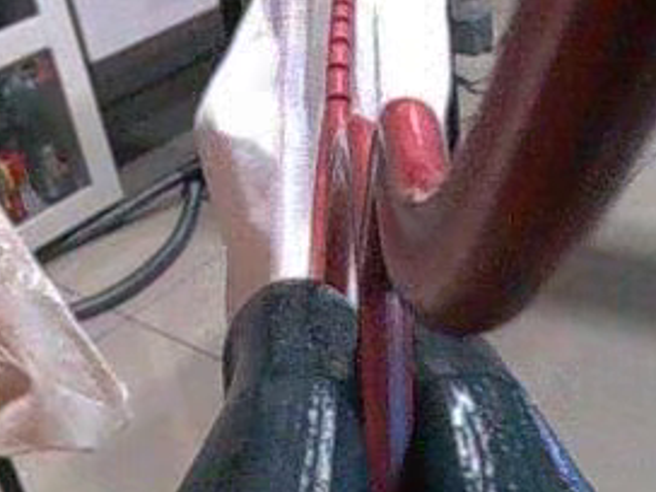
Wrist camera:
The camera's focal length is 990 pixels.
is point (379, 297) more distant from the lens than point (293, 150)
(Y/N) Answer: N
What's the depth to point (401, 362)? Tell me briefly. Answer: Approximately 7.9 cm.
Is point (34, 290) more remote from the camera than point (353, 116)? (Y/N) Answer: Y
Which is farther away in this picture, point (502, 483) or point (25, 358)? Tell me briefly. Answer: Point (25, 358) is the more distant one.
